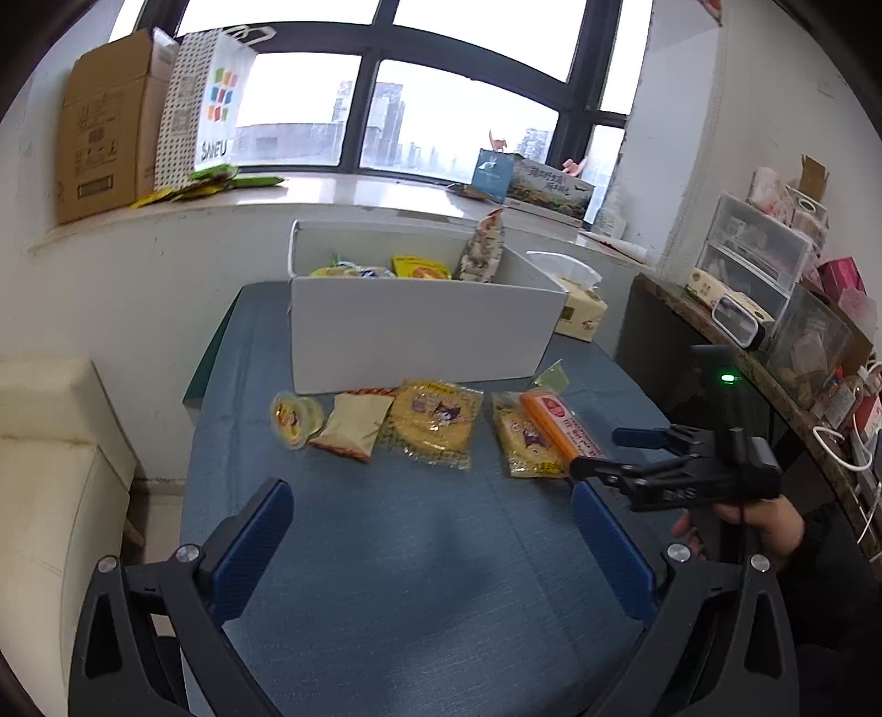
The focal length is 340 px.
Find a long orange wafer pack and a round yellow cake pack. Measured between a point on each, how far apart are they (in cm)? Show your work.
Long orange wafer pack: at (557, 421), depth ≈ 31.0 cm
Round yellow cake pack: at (435, 421), depth ≈ 29.6 cm
Offset in the image plane ≈ 11.7 cm
Depth offset = 31.0 - 29.6 = 1.4 cm
Straight-line distance = √(offset in the image plane² + depth offset²) = √(11.7² + 1.4²) = 11.8 cm
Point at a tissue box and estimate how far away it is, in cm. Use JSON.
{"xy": [581, 311], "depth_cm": 50.8}
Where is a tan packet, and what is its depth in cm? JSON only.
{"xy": [353, 424], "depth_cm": 27.1}
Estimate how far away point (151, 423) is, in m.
0.562
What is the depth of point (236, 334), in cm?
36.7
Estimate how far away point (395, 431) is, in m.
0.280
